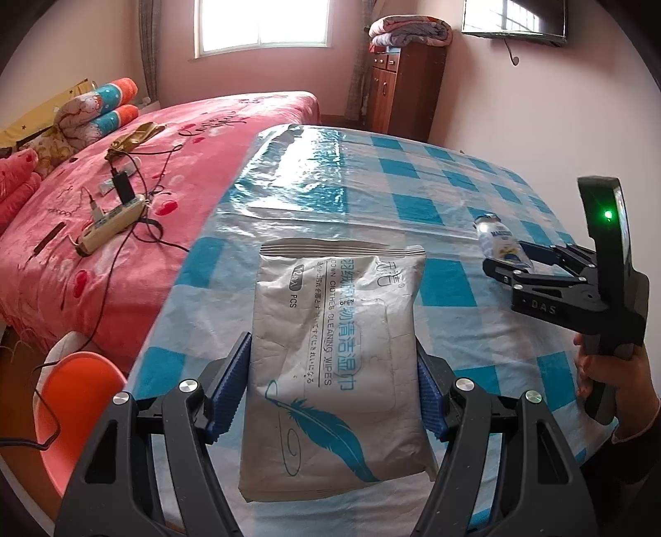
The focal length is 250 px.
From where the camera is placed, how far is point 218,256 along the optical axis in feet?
0.67

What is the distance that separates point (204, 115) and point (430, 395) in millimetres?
1334

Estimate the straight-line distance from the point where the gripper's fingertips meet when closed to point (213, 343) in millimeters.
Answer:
81

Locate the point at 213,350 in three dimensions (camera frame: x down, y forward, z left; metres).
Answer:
(0.054, 0.150, 0.075)

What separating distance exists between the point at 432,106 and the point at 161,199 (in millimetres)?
1684

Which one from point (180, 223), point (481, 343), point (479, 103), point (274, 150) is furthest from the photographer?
point (479, 103)

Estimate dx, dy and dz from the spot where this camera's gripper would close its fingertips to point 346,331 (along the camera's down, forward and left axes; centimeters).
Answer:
(-0.8, -2.5, -0.9)

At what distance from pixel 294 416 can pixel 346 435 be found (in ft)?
0.07

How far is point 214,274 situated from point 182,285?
0.094 feet

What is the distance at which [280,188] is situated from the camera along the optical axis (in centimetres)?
28.4

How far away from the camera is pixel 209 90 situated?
201.9 cm

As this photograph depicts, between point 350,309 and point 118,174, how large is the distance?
0.58 m

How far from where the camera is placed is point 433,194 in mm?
316

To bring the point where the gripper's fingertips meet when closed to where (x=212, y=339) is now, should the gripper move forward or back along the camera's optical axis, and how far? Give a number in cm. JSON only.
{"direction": "forward", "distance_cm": 2.5}

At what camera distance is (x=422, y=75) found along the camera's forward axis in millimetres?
1174

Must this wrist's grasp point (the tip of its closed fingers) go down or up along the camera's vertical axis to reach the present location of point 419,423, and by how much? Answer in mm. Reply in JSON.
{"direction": "down", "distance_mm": 24}

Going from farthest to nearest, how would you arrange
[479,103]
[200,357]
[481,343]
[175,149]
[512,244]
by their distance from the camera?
[479,103] → [175,149] → [512,244] → [481,343] → [200,357]

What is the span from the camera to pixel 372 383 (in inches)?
3.53

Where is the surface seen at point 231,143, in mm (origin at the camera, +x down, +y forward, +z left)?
(-368, 638, 279)

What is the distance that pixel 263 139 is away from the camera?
1.295 feet

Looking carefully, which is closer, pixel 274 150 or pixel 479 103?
pixel 274 150

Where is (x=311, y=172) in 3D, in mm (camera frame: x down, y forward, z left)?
(-127, 317, 20)

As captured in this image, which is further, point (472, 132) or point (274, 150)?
point (472, 132)

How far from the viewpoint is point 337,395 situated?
0.290ft

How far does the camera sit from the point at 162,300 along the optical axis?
0.935ft

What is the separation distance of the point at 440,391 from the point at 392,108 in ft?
5.71

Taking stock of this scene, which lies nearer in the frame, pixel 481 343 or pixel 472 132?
pixel 481 343
